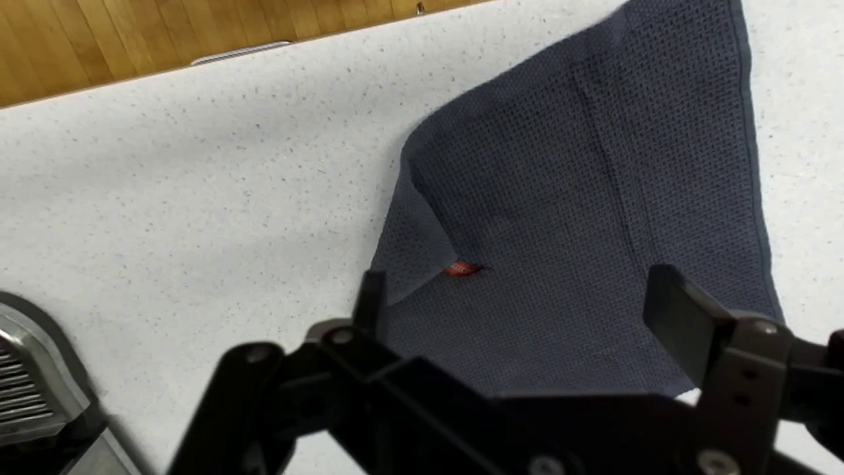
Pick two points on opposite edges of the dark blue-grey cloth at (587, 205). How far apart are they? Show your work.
True span ≈ 28.3 cm
Opposite edges: (382, 232), (759, 184)
Span in the image = √((759 − 382)² + (232 − 184)²) = 380 px
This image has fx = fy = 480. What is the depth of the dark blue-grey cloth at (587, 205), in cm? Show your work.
Distance = focal length × true span ÷ span in the image = 480 × 28.3 ÷ 380 = 35.7 cm
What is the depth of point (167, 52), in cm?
114.6
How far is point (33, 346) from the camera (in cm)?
39.5
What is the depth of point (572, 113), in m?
0.338
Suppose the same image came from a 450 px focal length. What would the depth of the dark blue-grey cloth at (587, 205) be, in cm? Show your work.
Distance = focal length × true span ÷ span in the image = 450 × 28.3 ÷ 380 = 33.5 cm
